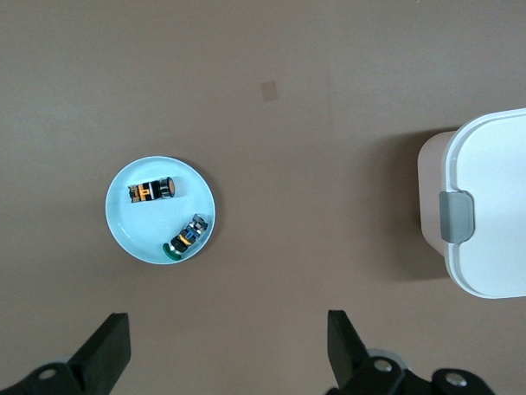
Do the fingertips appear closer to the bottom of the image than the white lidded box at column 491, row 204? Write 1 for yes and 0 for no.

1

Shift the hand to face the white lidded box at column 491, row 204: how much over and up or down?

right by 11.9 in, up by 1.0 in

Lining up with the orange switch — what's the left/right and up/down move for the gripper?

left by 5.9 in, up by 1.2 in

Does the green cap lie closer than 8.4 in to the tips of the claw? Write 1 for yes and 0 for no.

0

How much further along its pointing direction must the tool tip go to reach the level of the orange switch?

14.7 in

